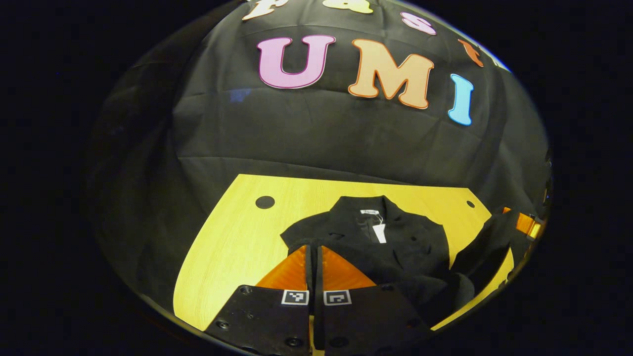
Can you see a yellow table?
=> Yes.
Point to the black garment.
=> (x=395, y=242)
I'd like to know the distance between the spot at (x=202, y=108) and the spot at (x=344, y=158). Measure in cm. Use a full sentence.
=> The Euclidean distance from the spot at (x=202, y=108) to the spot at (x=344, y=158) measures 66.9 cm.
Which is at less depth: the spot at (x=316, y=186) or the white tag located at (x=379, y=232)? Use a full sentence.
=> Comparing how far the spot at (x=316, y=186) and the white tag located at (x=379, y=232) are from the camera, the nearer is the white tag located at (x=379, y=232).
